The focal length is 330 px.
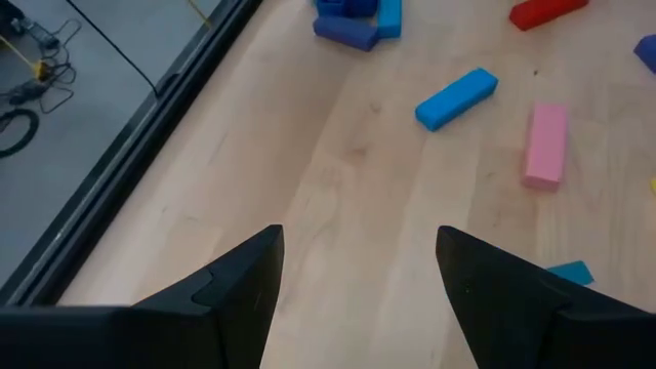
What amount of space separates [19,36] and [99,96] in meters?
1.017

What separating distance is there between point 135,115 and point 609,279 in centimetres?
186.4

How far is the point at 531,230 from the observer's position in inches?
9.52

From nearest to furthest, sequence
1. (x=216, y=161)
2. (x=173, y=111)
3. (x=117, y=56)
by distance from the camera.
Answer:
1. (x=216, y=161)
2. (x=173, y=111)
3. (x=117, y=56)

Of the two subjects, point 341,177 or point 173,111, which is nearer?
point 341,177

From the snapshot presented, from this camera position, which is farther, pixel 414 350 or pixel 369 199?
pixel 369 199

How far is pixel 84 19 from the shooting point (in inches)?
84.04

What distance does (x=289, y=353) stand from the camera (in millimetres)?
228

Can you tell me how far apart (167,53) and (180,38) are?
12.7cm

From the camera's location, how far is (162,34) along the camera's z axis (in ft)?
6.233

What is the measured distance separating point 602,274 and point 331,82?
27.7 centimetres

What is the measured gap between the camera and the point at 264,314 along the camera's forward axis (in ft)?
0.282

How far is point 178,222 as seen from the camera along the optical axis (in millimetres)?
293

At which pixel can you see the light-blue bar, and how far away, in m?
[456,99], 0.290 m

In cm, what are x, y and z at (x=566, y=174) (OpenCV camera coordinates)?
(18.5, -1.0, 25.8)

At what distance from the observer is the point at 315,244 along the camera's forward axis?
26.3cm

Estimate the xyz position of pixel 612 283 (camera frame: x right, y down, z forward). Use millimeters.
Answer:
(186, 63, 217)

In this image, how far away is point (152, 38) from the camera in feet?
6.235
